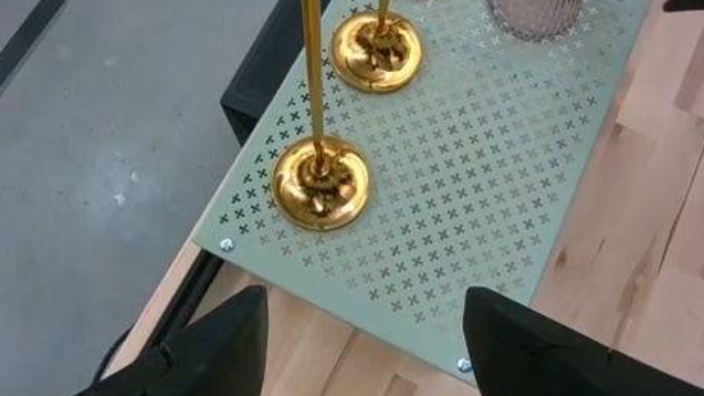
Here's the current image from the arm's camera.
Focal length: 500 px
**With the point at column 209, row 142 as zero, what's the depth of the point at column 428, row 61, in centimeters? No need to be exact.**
-100

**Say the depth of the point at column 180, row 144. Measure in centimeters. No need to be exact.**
136

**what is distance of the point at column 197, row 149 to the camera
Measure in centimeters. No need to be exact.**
136

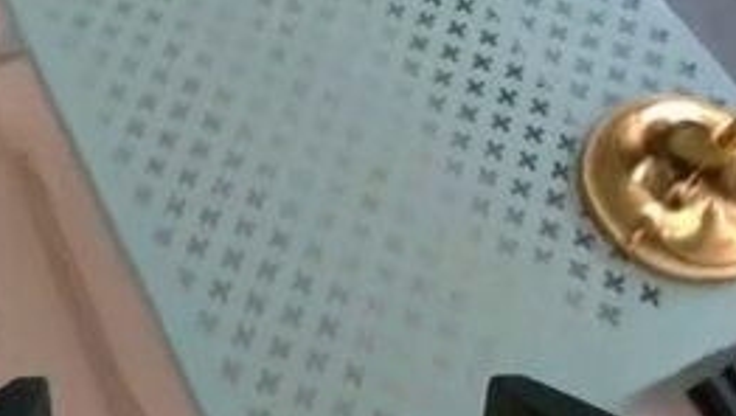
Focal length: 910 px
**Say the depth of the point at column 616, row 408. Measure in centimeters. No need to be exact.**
28

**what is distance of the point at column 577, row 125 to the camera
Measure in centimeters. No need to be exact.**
32

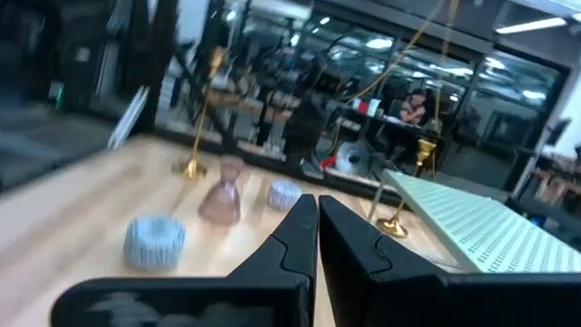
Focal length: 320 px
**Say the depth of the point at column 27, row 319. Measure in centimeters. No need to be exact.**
26

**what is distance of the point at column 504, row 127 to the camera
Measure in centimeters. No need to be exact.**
340

